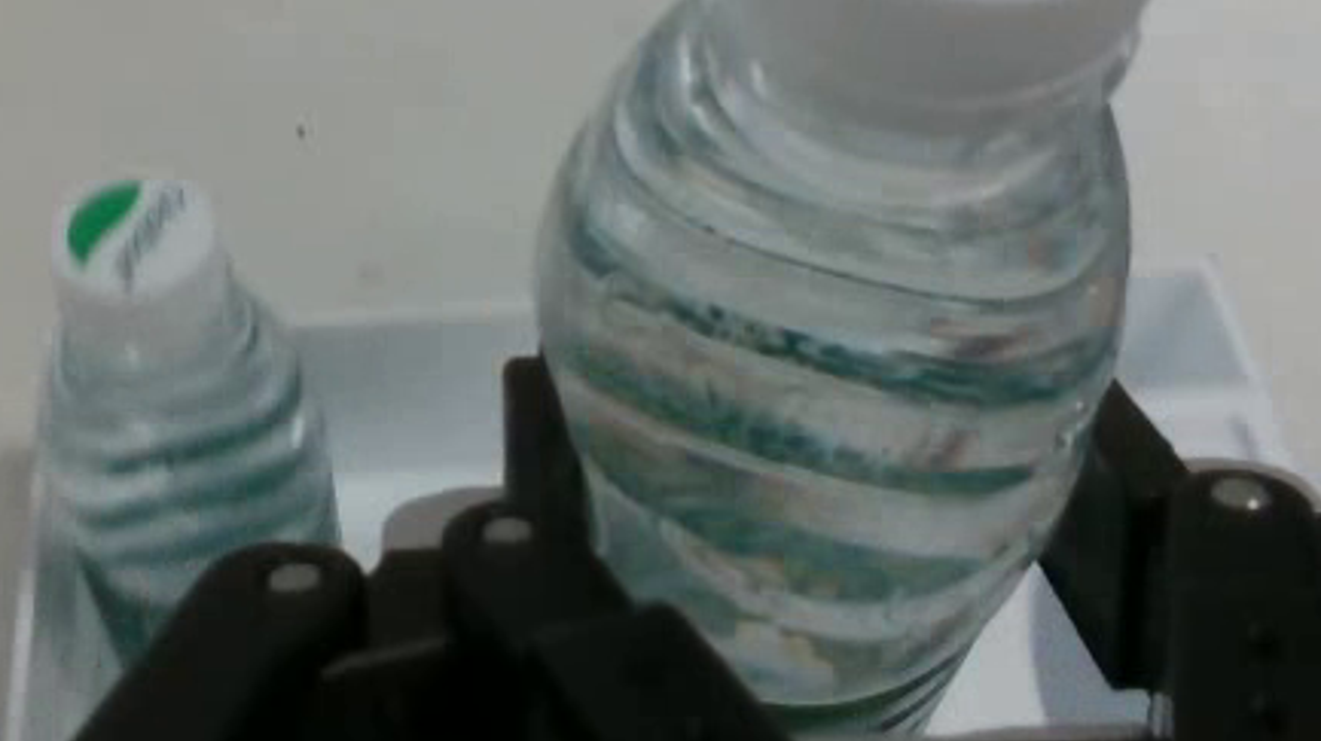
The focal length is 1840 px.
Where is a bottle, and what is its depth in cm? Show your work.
Location: (181, 443)
Endpoints: (37, 459), (292, 343)
Size in the image = sqrt((292 - 37)^2 + (459 - 343)^2) = 280 px
Physical size ≈ 5.7 cm
Depth = focal length * physical size / size in the image = 1840 * 5.7 / 280 = 37.5 cm
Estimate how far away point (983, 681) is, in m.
0.431
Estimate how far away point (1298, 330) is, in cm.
56.0
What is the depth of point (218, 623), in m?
0.133
